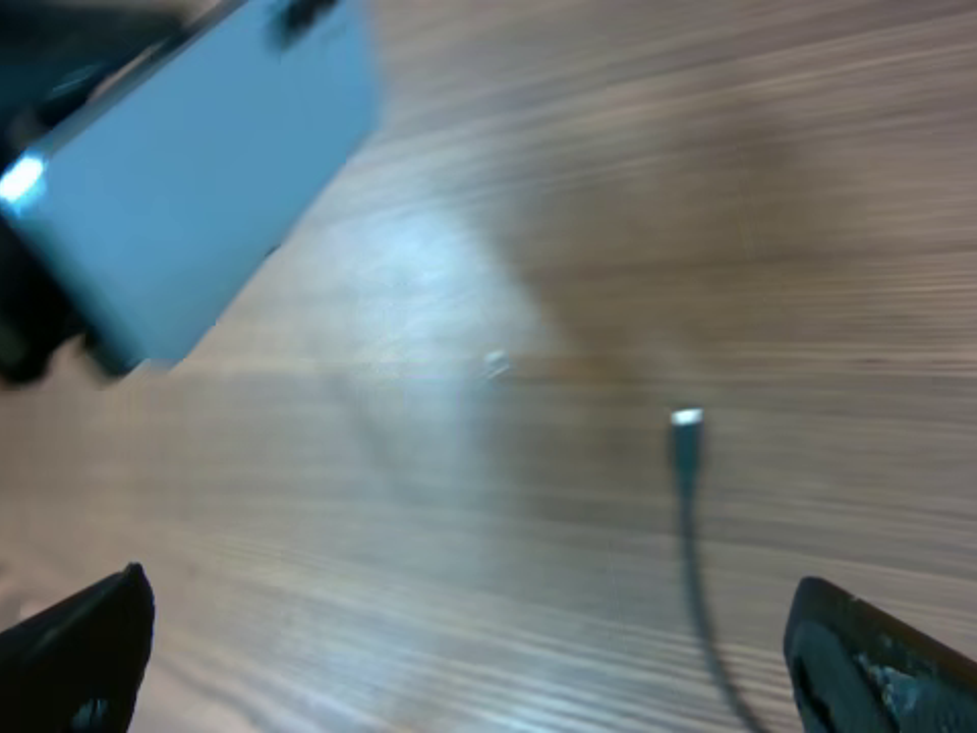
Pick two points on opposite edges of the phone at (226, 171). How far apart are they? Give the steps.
Actual size ≈ 6.8 cm
Edge pixels: (146, 62), (280, 244)
Apparent size = sqrt((280 - 146)^2 + (244 - 62)^2) = 226 px
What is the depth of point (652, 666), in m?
0.330
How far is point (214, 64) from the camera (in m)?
0.182
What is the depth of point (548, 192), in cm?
36.9
